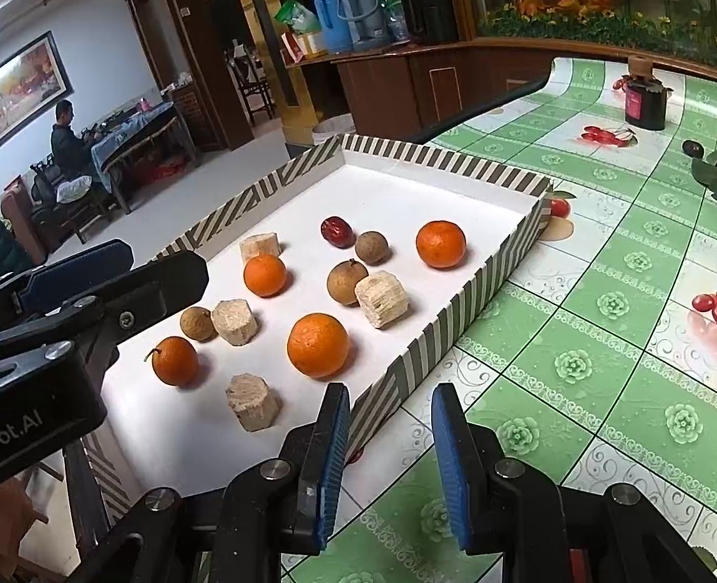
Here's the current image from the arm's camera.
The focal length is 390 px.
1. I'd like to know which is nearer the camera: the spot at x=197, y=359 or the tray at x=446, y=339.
The tray at x=446, y=339.
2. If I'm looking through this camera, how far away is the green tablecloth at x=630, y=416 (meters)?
Approximately 0.144 m.
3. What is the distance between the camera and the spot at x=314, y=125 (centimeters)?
Approximately 208.8 cm.
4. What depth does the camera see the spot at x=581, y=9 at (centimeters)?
Approximately 83.5 cm.
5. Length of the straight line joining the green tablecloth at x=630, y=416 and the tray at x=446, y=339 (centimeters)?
Approximately 10.4 cm.
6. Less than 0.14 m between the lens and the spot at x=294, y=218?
No.
